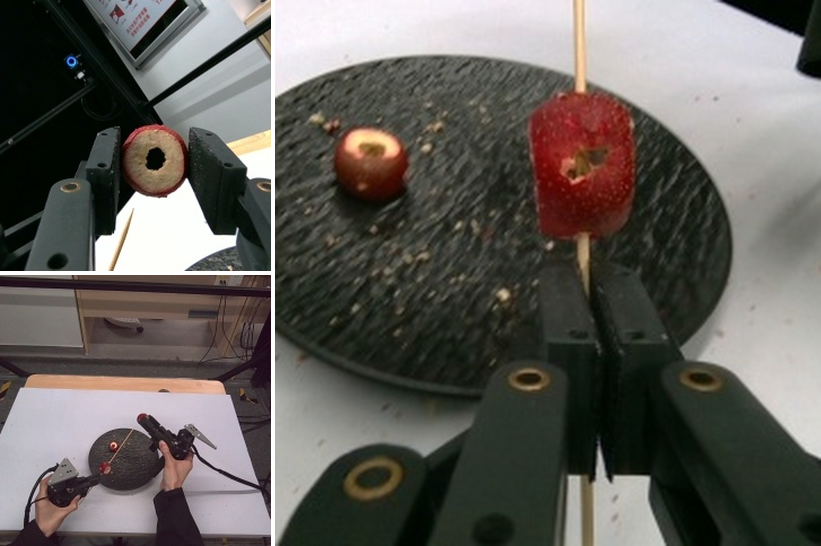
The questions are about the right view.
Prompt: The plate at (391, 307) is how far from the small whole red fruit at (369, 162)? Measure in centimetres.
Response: Approximately 6.5 cm.

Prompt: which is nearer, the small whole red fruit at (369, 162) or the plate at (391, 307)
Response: That's the plate.

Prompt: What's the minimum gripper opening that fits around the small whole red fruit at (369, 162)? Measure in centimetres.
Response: Probably around 2.8 cm.

